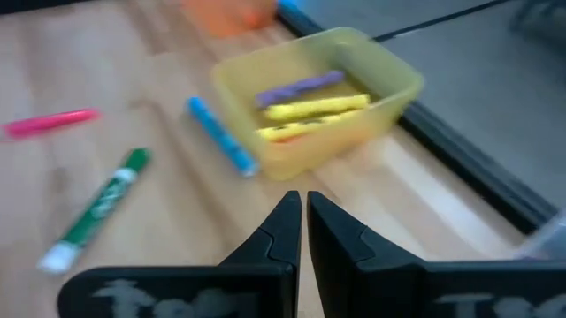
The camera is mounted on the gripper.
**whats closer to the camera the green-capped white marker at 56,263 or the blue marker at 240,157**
Looks like the green-capped white marker.

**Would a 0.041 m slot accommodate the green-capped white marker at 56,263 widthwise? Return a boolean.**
True

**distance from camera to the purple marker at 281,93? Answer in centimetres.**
It's about 33.9 cm away.

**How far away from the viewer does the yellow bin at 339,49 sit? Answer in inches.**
14.2 in from the camera.

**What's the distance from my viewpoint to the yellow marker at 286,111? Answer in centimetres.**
32.4 cm, roughly.

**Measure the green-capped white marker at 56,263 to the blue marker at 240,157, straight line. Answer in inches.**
Around 6.4 in, point to point.

